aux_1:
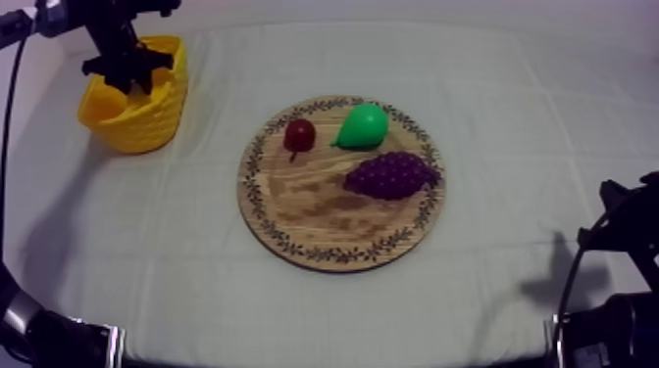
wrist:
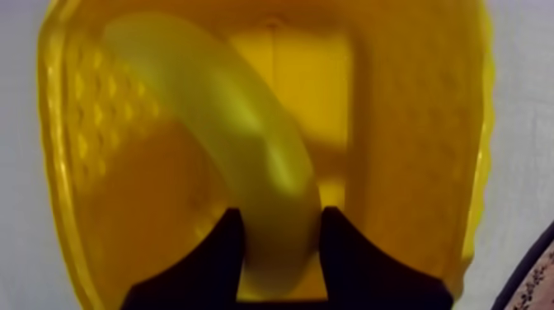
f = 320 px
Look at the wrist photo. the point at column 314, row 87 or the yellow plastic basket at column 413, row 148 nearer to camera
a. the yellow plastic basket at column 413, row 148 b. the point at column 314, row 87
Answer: a
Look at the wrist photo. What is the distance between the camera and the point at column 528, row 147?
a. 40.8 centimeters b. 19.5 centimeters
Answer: b
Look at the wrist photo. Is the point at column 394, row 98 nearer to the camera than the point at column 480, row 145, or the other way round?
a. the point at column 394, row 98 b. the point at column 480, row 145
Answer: b
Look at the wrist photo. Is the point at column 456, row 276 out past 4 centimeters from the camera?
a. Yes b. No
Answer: a
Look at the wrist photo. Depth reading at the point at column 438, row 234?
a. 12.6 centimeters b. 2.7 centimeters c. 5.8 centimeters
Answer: a
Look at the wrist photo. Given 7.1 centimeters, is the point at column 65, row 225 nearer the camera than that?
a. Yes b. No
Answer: b
